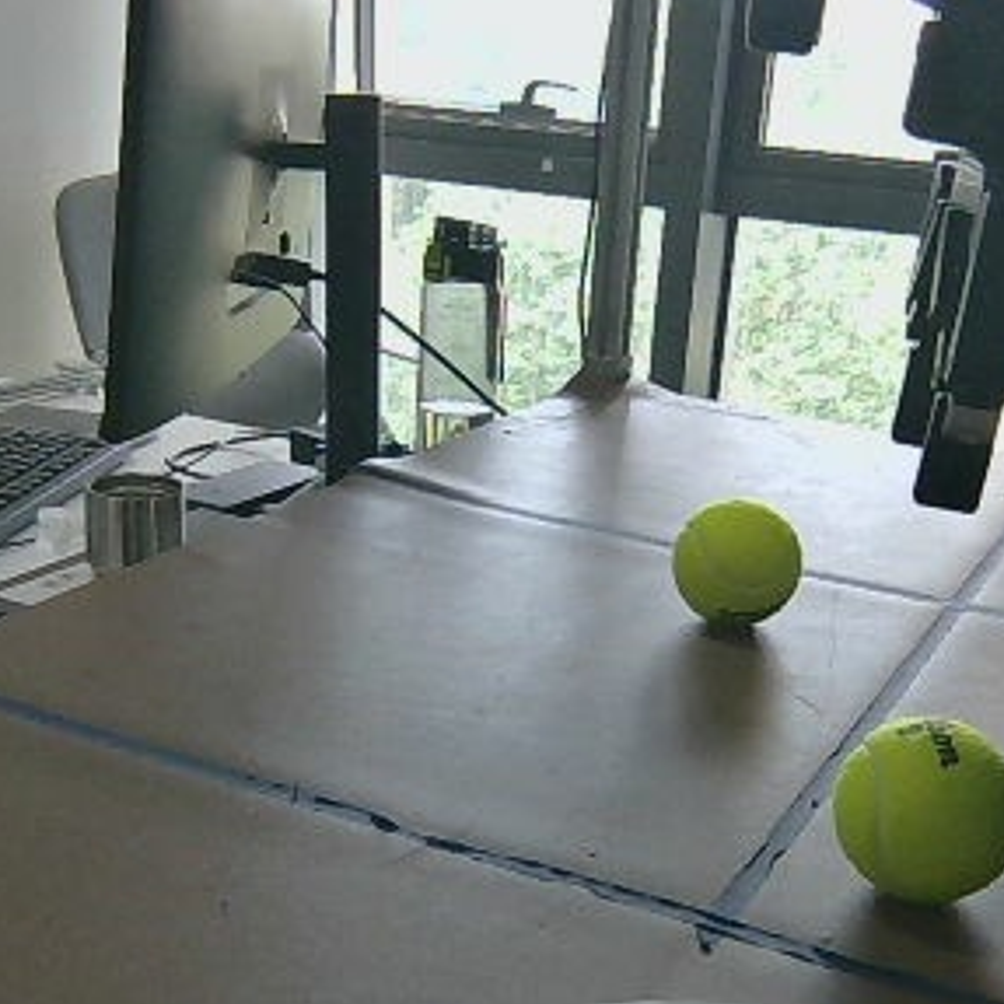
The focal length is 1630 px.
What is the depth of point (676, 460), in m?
1.182
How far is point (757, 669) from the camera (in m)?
0.802
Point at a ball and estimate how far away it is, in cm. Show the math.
Location: (932, 806)
Edge pixels: (862, 743), (995, 876)
Size in the image = √((995 − 862)² + (876 − 743)²) = 188 px
True size ≈ 6.5 cm
Depth = focal length × true size / size in the image = 1630 × 6.5 / 188 = 56.4 cm
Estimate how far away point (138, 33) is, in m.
0.930
